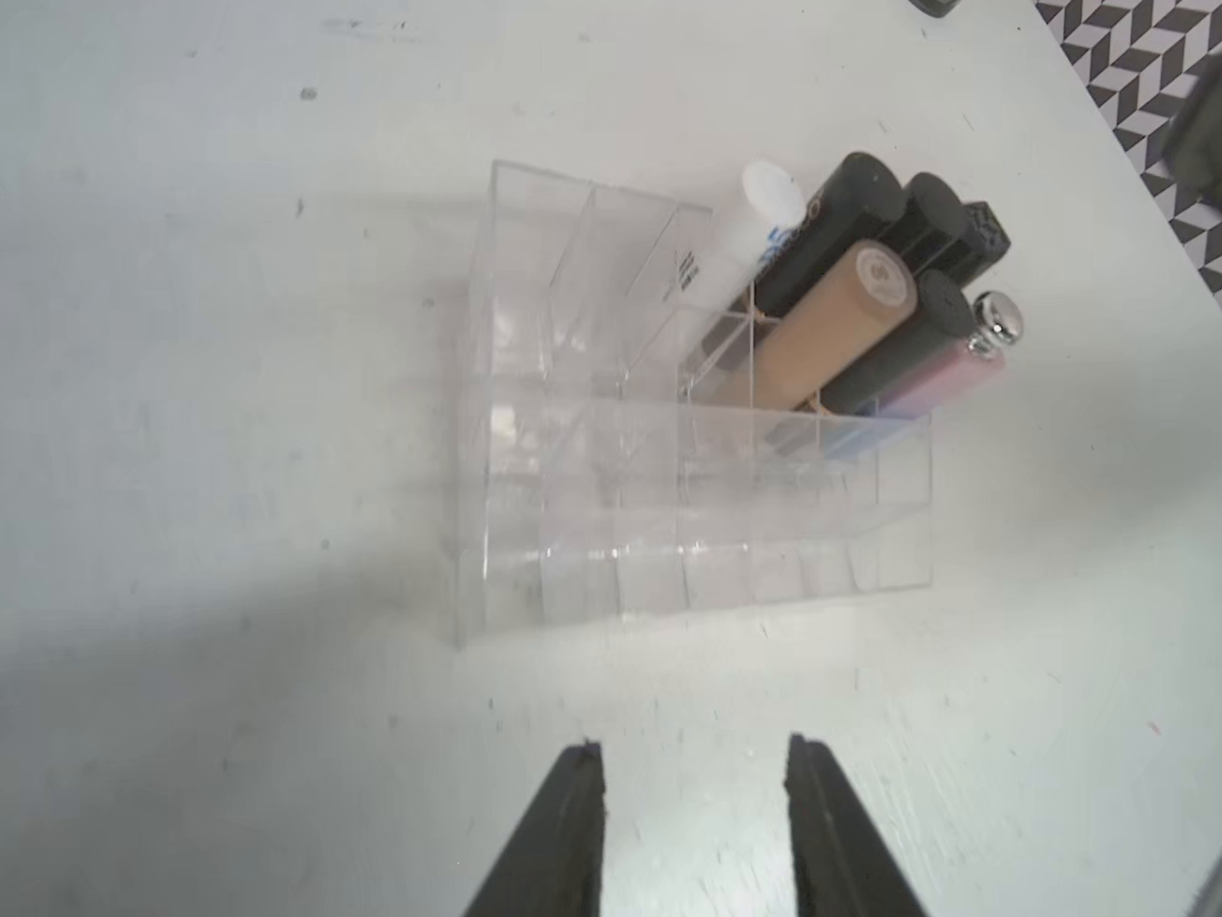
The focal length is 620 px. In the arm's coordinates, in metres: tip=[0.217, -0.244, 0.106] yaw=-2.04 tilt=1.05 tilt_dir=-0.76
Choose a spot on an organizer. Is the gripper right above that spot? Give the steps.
Organizer: at (742, 499)
Where the gripper would land: (515, 766)
Offset right in the image: about 0.076 m
Offset up in the image: about 0.083 m
Image right, in the arm's axes = (cos(yaw), sin(yaw)) = (cos(-2.04), sin(-2.04)) = (-0.452, -0.892)
Image up, in the arm's axes = (-sin(yaw), cos(yaw)) = (0.892, -0.452)
Move = offset right * image right + offset up * image up = 0.076 * (-0.452, -0.892) + 0.083 * (0.892, -0.452) = (0.040, -0.105) m
Target = tip + move = (0.217, -0.244) + (0.040, -0.105) = (0.257, -0.349) m
Distance to move = sqrt(0.040^2 + (-0.105)^2) = 0.112 m
Lined up (within 0.02 m)? 0.112 >= 0.02, so no
